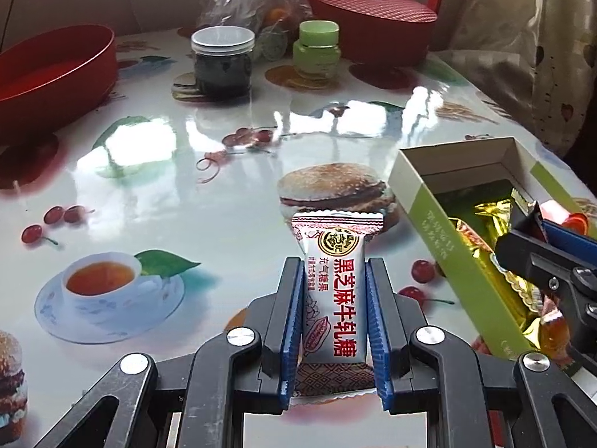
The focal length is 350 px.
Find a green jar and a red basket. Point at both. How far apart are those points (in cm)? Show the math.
Green jar: at (315, 52), depth ≈ 39.8 cm
Red basket: at (385, 29), depth ≈ 44.8 cm
Difference across the image ≈ 10.9 cm
Depth difference = 44.8 - 39.8 = 5.0 cm
Straight-line distance = sqrt(difference across the image^2 + depth difference^2) = sqrt(10.9^2 + 5.0^2) = 12.0 cm
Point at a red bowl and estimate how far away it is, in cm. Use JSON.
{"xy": [61, 83], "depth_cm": 26.3}
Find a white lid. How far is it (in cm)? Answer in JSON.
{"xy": [220, 39], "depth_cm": 34.0}
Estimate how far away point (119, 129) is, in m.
0.299
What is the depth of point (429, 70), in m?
0.505
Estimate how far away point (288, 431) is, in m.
0.148
